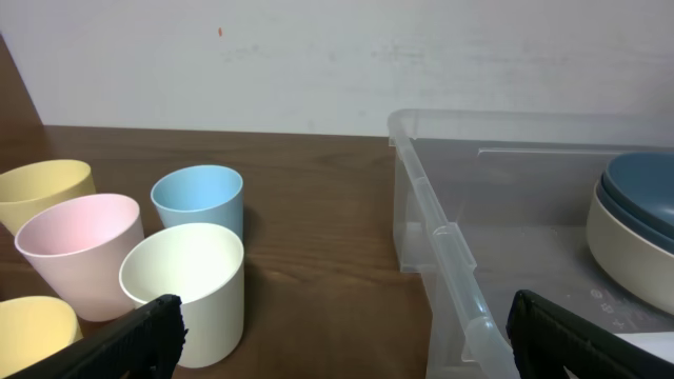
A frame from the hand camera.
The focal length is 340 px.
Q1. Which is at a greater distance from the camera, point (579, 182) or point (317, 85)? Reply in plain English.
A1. Point (317, 85) is the farther one.

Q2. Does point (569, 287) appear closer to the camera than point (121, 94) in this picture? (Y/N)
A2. Y

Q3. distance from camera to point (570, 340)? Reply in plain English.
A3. 7.0 cm.

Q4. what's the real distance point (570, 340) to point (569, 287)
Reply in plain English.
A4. roughly 30.7 cm

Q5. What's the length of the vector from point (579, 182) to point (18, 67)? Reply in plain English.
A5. 82.7 cm

